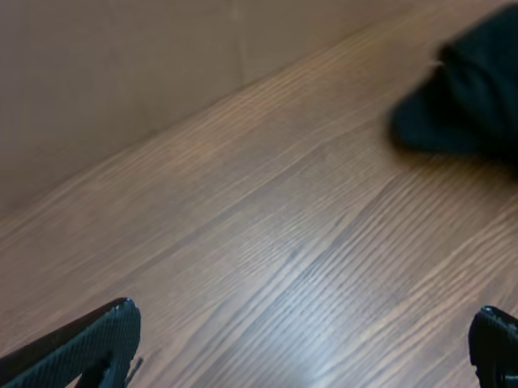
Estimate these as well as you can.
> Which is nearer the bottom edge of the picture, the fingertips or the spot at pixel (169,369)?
The spot at pixel (169,369) is closer to the bottom edge than the fingertips.
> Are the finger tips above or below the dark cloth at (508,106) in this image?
In the image, the finger tips are below the dark cloth at (508,106).
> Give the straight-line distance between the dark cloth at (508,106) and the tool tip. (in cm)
From the fingertips, the distance to the dark cloth comes to 38.9 centimeters.
